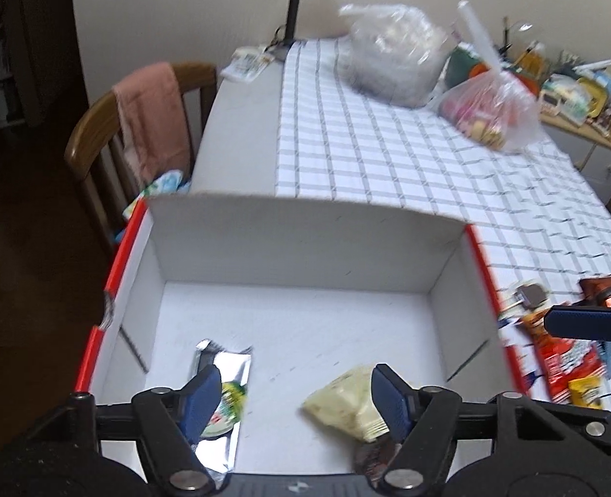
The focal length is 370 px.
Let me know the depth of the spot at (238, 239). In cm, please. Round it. 31
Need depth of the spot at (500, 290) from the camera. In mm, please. 394
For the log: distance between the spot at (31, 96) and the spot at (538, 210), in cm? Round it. 283
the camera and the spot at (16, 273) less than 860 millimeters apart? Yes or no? No.
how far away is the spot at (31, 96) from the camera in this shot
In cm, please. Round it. 185
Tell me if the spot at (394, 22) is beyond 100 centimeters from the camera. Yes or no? No.
